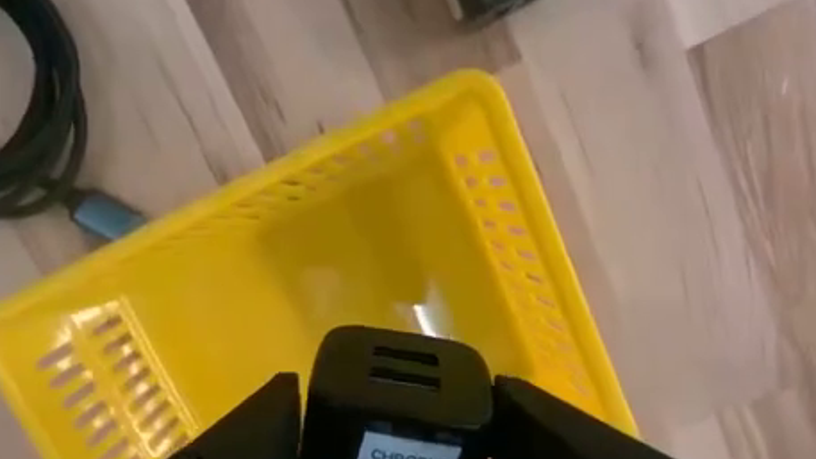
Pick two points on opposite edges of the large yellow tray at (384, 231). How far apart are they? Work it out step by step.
Real size ≈ 15.6 cm
Opposite edges: (39, 450), (562, 246)
Size in pixels = √((562 − 39)² + (450 − 246)²) = 561 px
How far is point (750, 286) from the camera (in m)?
0.193
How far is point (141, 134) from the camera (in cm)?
20.1
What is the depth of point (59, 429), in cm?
17.5
